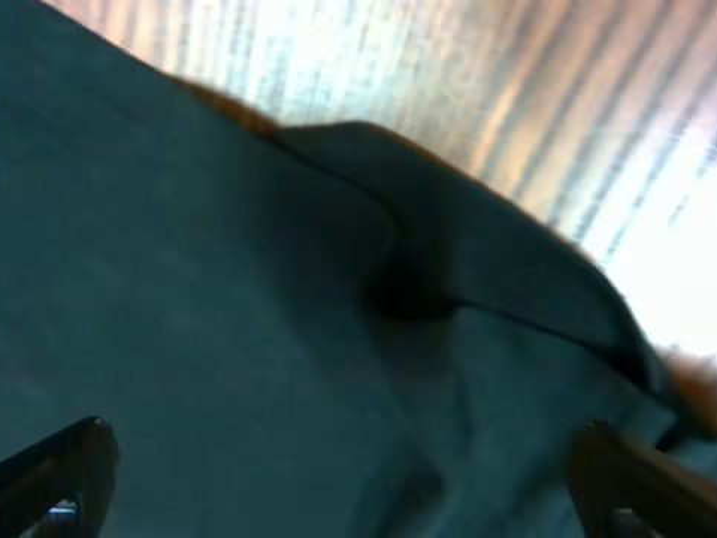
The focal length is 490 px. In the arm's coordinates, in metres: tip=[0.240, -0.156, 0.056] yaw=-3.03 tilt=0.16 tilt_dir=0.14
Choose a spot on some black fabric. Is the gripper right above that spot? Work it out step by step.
Black fabric: pixel (347, 348)
Spot straight below the gripper: (375, 292)
Error right in the picture ≈ -0.010 m
Error up in the picture ≈ -0.023 m
Picture right, in the arm's axes = (cos(yaw), sin(yaw)) = (cos(-3.03), sin(-3.03)) = (-0.994, -0.111)
Picture up, in the arm's axes = (-sin(yaw), cos(yaw)) = (0.111, -0.994)
Move = error right × picture right + error up × picture up = -0.010 × (-0.994, -0.111) + (-0.023) × (0.111, -0.994) = (0.007, 0.024) m
New position = tip + move = (0.240, -0.156) + (0.007, 0.024) = (0.247, -0.132) m
Length of the move = √(0.007² + 0.024²) = 0.025 m
Lined up (within 0.02 m)? 0.025 ≥ 0.02, so no
